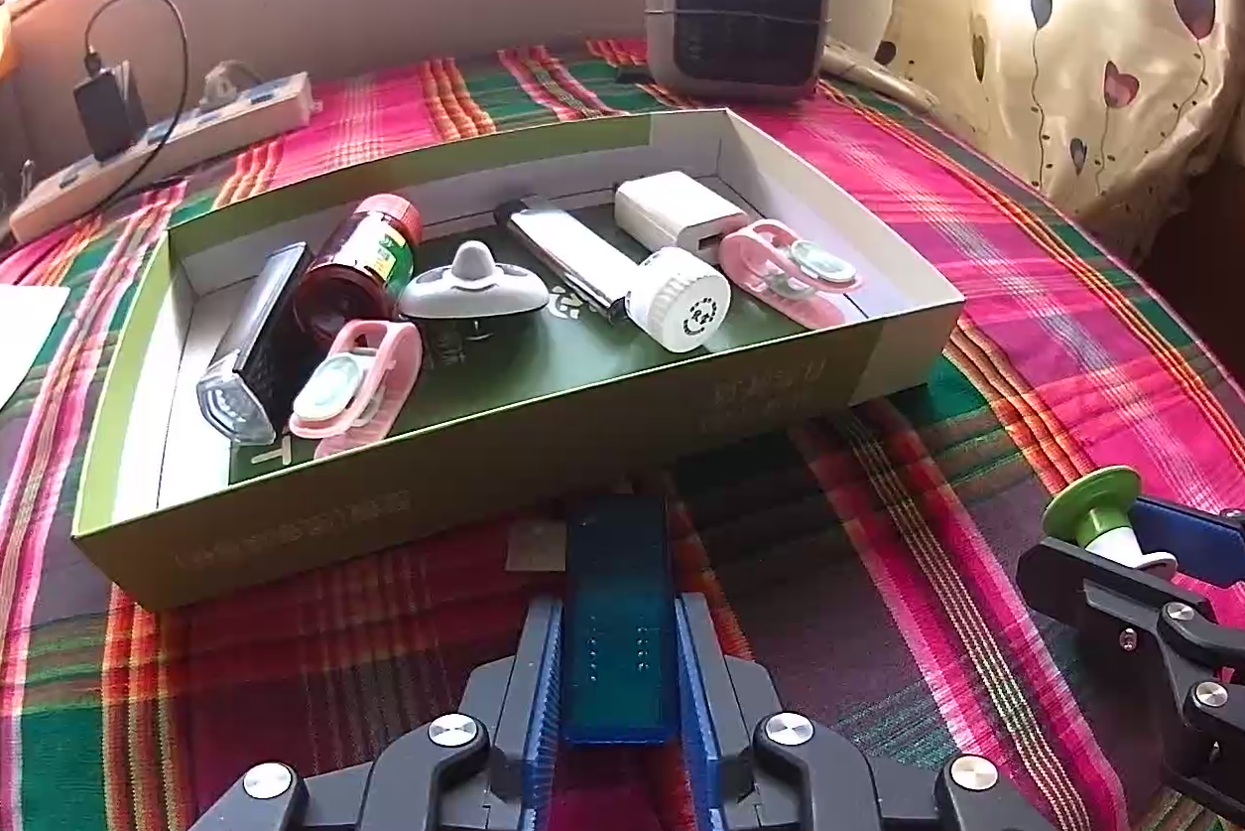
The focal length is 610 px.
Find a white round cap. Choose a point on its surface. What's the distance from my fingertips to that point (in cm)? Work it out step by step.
Where the fingertips would meet: at (610, 614), depth ≈ 13.1 cm
White round cap: at (681, 297), depth ≈ 16.4 cm
Forward = object depth − fingertip depth = 16.4 − 13.1 = 3.3 cm
Right of the fingertips ≈ 1.9 cm
Down from the fingertips ≈ -7.8 cm
Straight-line distance = √(forward² + right² + down²) = √(3.3² + 1.9² + (-7.8)²) = 8.7 cm
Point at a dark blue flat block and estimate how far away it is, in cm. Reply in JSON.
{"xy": [619, 605], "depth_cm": 12.5}
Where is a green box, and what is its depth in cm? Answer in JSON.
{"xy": [455, 495], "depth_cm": 13.2}
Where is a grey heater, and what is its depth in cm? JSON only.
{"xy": [738, 4], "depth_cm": 29.4}
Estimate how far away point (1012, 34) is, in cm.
36.6
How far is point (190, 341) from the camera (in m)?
0.185
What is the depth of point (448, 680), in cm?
12.0
